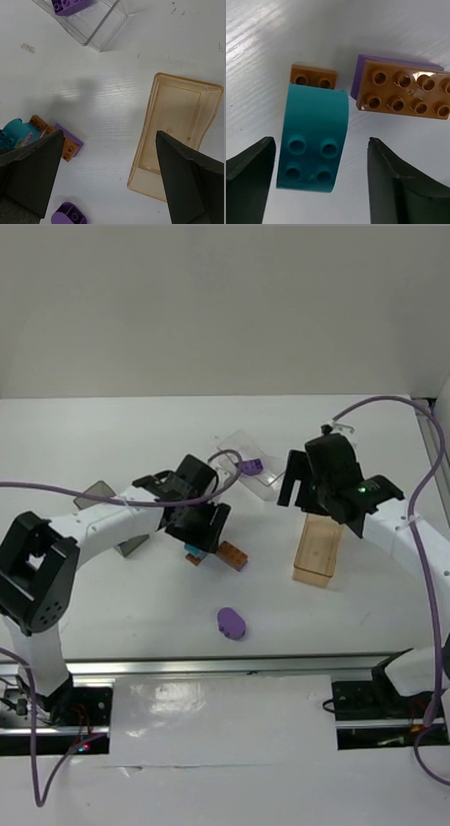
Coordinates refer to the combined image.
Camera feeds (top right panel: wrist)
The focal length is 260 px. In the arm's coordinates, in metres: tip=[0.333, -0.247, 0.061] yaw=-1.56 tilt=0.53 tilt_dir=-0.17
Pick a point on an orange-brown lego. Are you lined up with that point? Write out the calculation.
Orange-brown lego: pixel (409, 94)
Spot straight below the gripper: (314, 143)
Offset right in the image ~ 0.061 m
Offset up in the image ~ 0.023 m
Image right, in the arm's axes = (cos(yaw), sin(yaw)) = (cos(-1.56), sin(-1.56)) = (0.011, -1.000)
Image up, in the arm's axes = (-sin(yaw), cos(yaw)) = (1.000, 0.011)
Move = offset right * image right + offset up * image up = 0.061 * (0.011, -1.000) + 0.023 * (1.000, 0.011) = (0.024, -0.061) m
New position = tip + move = (0.333, -0.247) + (0.024, -0.061) = (0.357, -0.308) m
Length of the move = sqrt(0.024**2 + (-0.061)**2) = 0.066 m
Lined up (within 0.02 m)? 0.066 >= 0.02, so no
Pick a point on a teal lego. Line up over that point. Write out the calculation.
Teal lego: pixel (313, 145)
Spot straight below the gripper: (314, 143)
Offset right in the image ~ -0.002 m
Offset up in the image ~ 0.009 m
Image right, in the arm's axes = (cos(yaw), sin(yaw)) = (cos(-1.56), sin(-1.56)) = (0.011, -1.000)
Image up, in the arm's axes = (-sin(yaw), cos(yaw)) = (1.000, 0.011)
Move = offset right * image right + offset up * image up = -0.002 * (0.011, -1.000) + 0.009 * (1.000, 0.011) = (0.009, 0.002) m
New position = tip + move = (0.333, -0.247) + (0.009, 0.002) = (0.342, -0.245) m
Length of the move = sqrt(0.009**2 + 0.002**2) = 0.009 m
Lined up before the move (within 0.02 m)? 0.009 < 0.02, so yes
